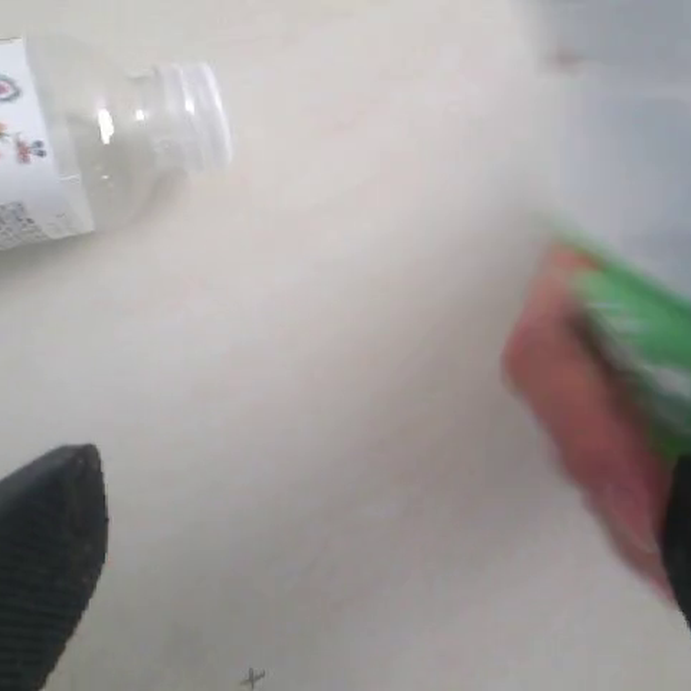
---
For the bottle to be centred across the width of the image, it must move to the right.
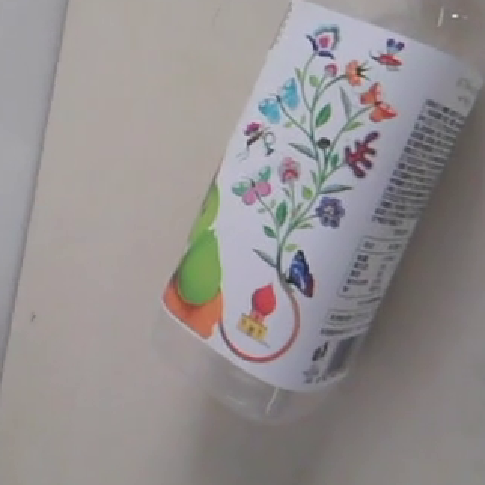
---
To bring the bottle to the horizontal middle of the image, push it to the left.
